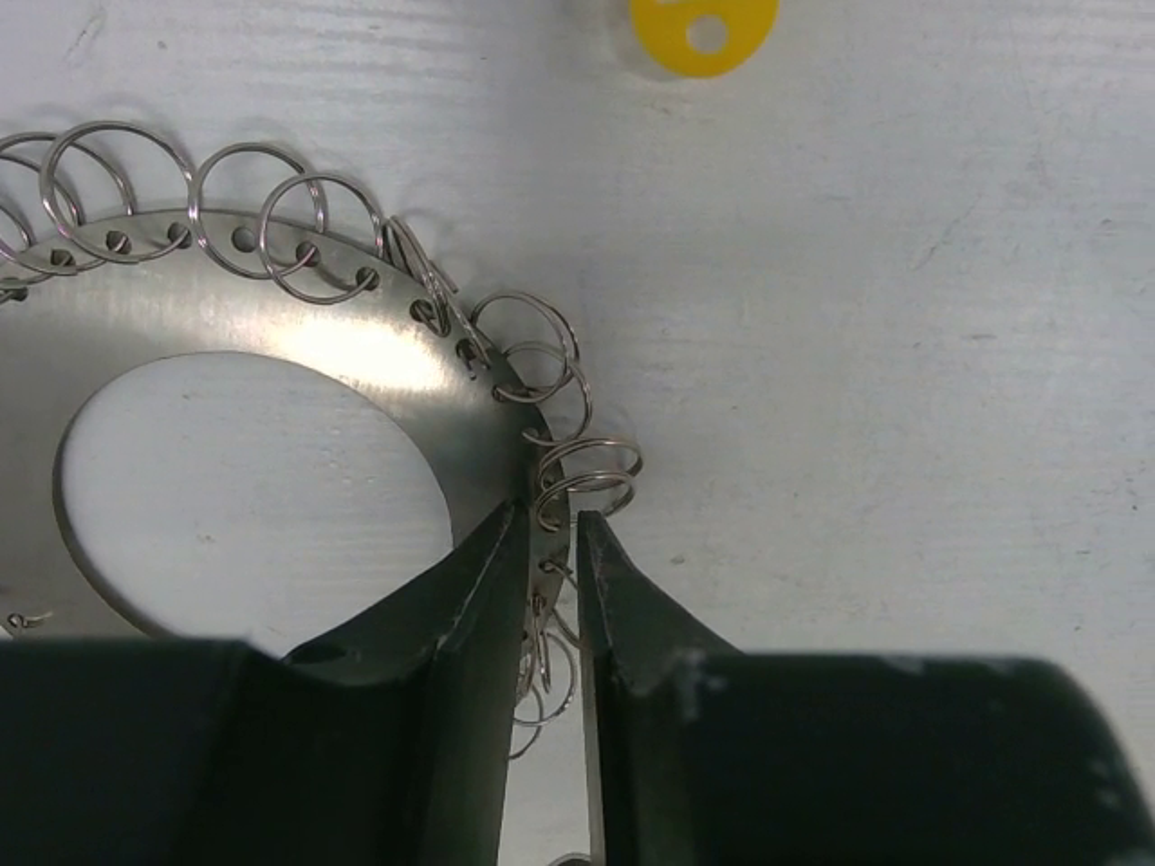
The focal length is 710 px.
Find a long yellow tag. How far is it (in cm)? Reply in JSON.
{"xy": [659, 31], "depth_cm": 10.7}
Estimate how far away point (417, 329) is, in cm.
14.1
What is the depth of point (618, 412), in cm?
15.3
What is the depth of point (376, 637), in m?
0.080
